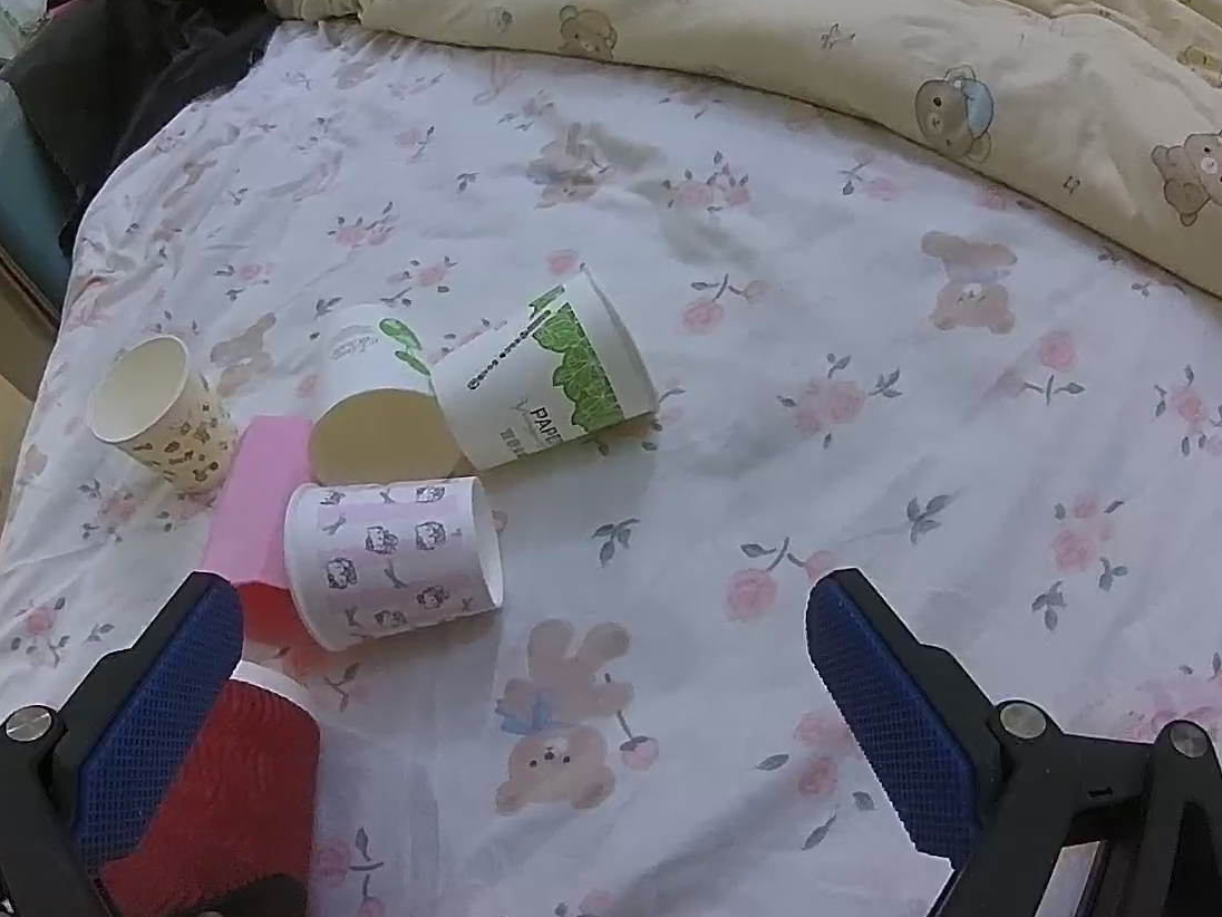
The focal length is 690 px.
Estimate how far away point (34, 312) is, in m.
0.571
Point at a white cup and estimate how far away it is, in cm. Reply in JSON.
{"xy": [152, 407], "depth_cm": 32.0}
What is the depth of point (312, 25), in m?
0.849
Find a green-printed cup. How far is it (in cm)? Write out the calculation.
Position in the image: (561, 372)
Opposite edges: (447, 422), (628, 335)
Apparent span = sqrt((628 - 447)**2 + (422 - 335)**2) = 201 px
Actual span ~ 8.2 cm
Distance = focal length * actual span / apparent span = 690 * 8.2 / 201 = 28.1 cm
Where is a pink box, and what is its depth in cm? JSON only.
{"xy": [245, 548], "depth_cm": 25.9}
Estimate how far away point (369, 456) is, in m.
0.286
